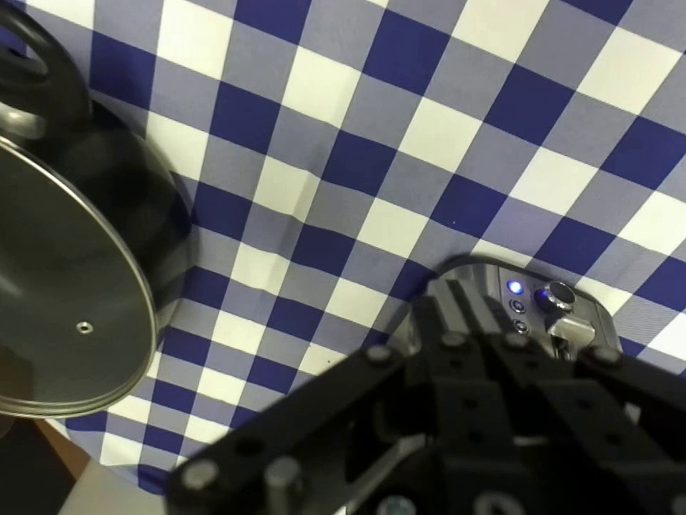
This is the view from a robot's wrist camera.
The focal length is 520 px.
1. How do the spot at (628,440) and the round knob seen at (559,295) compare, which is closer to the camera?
The spot at (628,440)
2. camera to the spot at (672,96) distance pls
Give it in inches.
Approximately 13.4 in
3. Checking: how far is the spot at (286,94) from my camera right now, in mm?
Approximately 375 mm
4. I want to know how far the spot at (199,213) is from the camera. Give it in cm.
Approximately 43.7 cm
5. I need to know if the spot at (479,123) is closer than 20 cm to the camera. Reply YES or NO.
NO
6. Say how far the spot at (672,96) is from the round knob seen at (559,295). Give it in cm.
Approximately 15.0 cm
